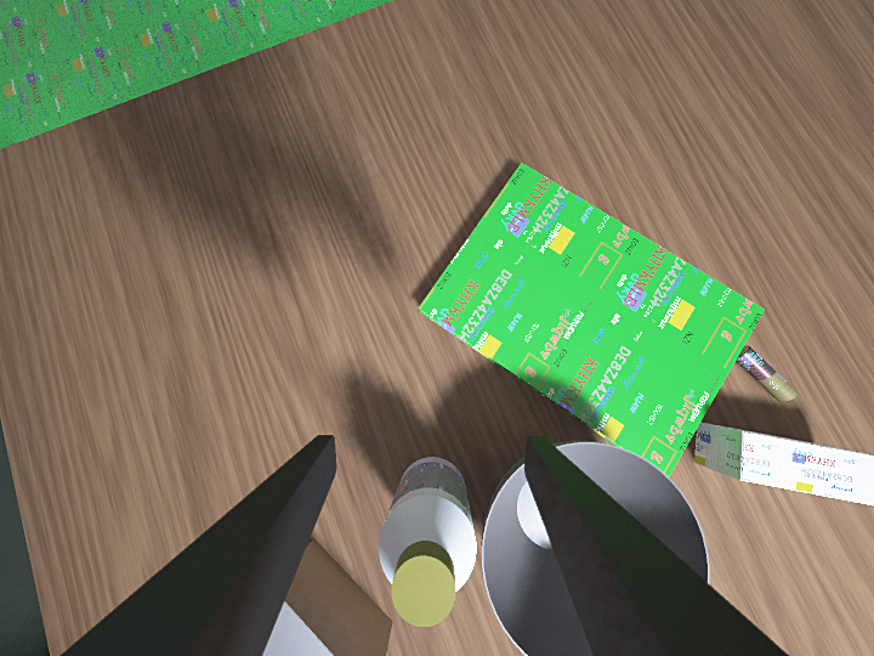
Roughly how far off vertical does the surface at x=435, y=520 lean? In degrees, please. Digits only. 34
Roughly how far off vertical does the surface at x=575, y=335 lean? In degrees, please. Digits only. 90
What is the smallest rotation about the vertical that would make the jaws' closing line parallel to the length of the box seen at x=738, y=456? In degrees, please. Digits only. 10
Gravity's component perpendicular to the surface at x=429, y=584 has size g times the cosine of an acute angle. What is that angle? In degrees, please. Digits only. 0
